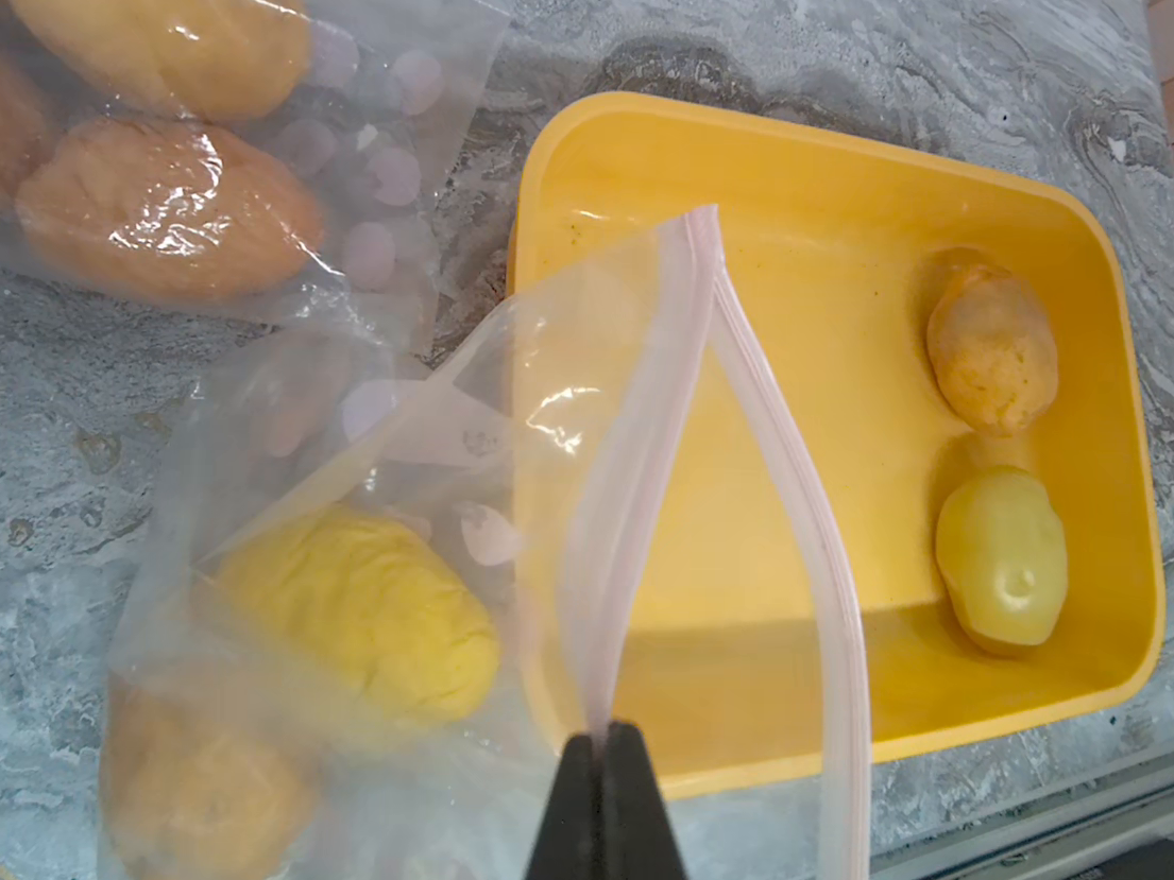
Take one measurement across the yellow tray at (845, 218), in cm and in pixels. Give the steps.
Real size: about 34.3 cm
Opposite edges: (687, 104), (1139, 687)
Apparent size = sqrt((1139 - 687)^2 + (687 - 104)^2) = 738 px
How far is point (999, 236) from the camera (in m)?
0.41
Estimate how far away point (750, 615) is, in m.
0.34
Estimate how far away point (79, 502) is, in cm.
24.9
